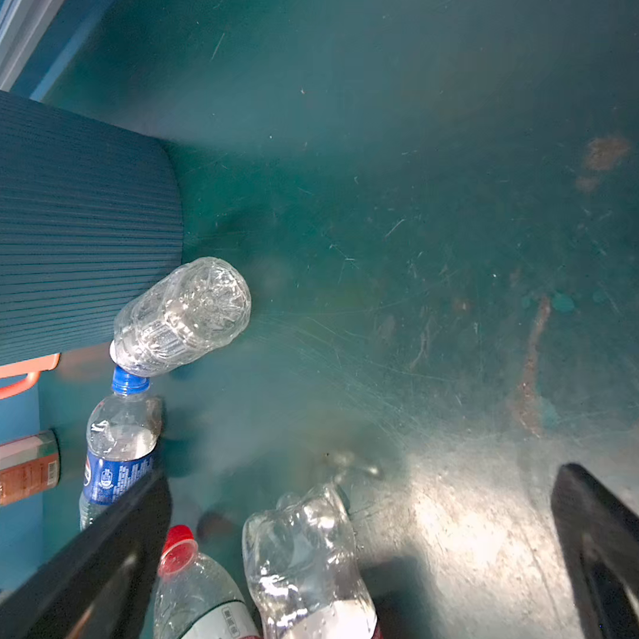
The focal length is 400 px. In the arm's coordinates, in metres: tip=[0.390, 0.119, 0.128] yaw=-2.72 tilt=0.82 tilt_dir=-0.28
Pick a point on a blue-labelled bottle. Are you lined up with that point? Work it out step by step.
Blue-labelled bottle: at (123, 431)
Going straight down, the gripper lands at: (501, 383)
Error right in the image ≈ -0.328 m
Error up in the image ≈ -0.085 m
Image right, in the arm's axes = (cos(yaw), sin(yaw)) = (cos(-2.72), sin(-2.72)) = (-0.912, -0.409)
Image up, in the arm's axes = (-sin(yaw), cos(yaw)) = (0.409, -0.912)
Move = error right × image right + error up × image up = -0.328 × (-0.912, -0.409) + (-0.085) × (0.409, -0.912) = (0.264, 0.212) m
Goal = tip + move = (0.390, 0.119) + (0.264, 0.212) = (0.654, 0.331) m
Distance to move = √(0.264² + 0.212²) = 0.339 m
Lined up (within 0.02 m)? 0.339 ≥ 0.02, so no
